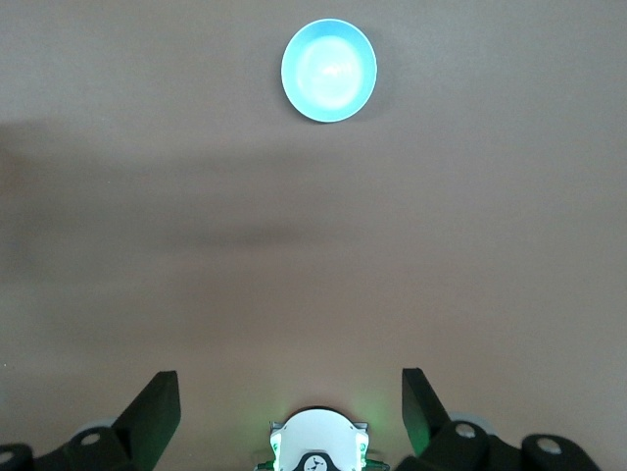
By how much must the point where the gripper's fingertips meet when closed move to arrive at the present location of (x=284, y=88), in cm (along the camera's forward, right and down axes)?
(31.8, -2.9, -24.8)

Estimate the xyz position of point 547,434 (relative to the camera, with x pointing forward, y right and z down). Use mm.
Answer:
(702, 432, 368)

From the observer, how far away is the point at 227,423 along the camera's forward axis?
72.2 centimetres

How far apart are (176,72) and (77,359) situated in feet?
1.764

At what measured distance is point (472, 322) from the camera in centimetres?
62.8

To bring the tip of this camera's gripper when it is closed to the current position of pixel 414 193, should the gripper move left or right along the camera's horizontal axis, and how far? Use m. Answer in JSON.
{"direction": "right", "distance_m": 0.157}

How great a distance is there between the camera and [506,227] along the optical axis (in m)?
0.571

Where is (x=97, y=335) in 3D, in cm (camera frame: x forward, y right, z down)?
(66.4, -38.6, 17.3)

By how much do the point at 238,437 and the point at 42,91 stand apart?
67.0 centimetres

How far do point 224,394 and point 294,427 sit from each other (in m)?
0.142

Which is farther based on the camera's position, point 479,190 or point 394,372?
point 394,372

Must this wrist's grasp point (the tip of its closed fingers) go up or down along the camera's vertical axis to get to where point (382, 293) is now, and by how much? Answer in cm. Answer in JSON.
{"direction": "down", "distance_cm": 3.2}

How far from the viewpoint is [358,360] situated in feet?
2.169

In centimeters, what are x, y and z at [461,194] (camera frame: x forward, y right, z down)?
(55.7, 21.5, -6.2)

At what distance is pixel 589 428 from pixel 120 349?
2.841 ft

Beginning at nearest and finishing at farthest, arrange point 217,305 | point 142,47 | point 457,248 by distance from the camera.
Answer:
1. point 142,47
2. point 457,248
3. point 217,305

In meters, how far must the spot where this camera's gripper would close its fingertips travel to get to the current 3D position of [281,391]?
0.573

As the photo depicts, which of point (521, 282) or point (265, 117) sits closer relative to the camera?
point (265, 117)

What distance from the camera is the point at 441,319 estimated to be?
2.060ft

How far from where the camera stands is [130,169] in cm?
56.3

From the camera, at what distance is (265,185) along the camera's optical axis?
56.4 cm

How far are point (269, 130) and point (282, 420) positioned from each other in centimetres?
52.8

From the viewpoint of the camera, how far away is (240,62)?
508 millimetres

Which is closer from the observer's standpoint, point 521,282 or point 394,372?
point 521,282

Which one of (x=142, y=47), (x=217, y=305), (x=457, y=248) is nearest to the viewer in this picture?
(x=142, y=47)

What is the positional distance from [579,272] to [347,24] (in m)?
0.507

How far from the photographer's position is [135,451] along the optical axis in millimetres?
114
